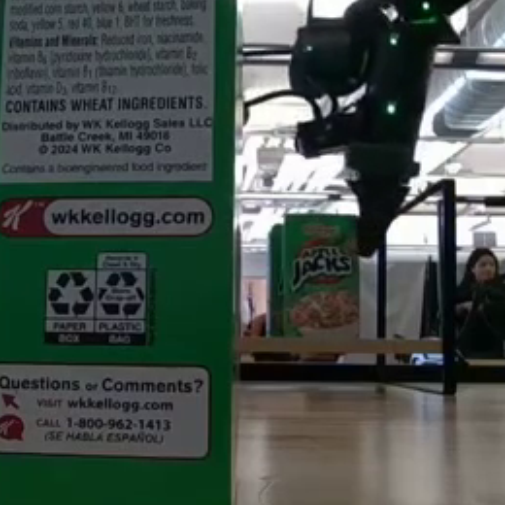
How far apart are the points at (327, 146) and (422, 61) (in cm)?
10.9
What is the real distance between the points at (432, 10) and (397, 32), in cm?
4.5
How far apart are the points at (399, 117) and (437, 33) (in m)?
0.076
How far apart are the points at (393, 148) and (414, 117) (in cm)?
8.3
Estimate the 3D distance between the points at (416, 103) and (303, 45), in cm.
12.8
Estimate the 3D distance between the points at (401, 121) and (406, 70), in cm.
4.4
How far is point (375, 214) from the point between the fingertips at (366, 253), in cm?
4.1
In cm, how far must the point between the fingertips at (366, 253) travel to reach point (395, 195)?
6.5
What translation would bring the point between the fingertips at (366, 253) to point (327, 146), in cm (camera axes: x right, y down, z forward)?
-4.3, -9.9, -2.4
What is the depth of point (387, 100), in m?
0.572
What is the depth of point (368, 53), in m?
0.612
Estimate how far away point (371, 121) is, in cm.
58.2
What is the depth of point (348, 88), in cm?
61.9
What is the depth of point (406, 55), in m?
0.563
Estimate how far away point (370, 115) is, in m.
0.583
